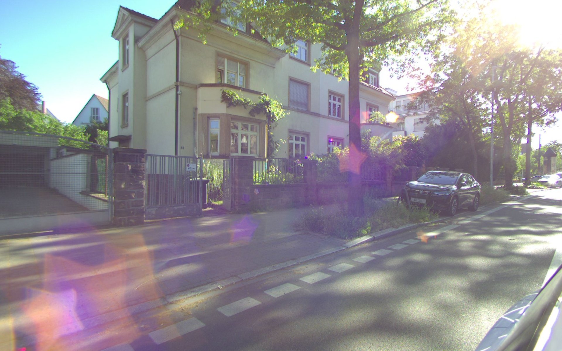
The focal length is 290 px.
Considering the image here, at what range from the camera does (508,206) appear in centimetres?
1359

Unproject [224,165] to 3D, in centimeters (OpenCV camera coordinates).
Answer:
(-187, -24, 1019)

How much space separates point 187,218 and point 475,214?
33.9 ft

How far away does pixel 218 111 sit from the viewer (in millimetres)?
13348

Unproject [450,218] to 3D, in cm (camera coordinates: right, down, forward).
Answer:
(599, 154, 1003)

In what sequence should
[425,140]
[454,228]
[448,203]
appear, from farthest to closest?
[425,140]
[448,203]
[454,228]

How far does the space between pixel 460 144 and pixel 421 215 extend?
20.9 meters

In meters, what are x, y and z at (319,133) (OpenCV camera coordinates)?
(2.87, -2.57, 19.88)

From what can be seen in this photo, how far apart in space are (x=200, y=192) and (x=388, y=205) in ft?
18.7

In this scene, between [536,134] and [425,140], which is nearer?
[425,140]

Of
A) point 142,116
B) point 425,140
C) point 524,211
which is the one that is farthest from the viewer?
point 425,140

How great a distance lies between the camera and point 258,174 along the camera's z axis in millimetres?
14486

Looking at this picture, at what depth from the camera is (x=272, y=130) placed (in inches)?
665

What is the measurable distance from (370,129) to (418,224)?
15.7 meters

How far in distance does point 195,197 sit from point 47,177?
1650cm

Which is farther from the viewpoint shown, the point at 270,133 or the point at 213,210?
the point at 270,133

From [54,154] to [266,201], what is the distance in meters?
15.7

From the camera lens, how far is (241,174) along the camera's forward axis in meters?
9.25

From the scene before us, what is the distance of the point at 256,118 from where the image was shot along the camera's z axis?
14.5 meters

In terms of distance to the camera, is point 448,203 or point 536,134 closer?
point 448,203

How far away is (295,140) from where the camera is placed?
1854cm

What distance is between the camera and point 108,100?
72.1 feet

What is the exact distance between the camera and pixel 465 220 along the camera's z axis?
936 cm
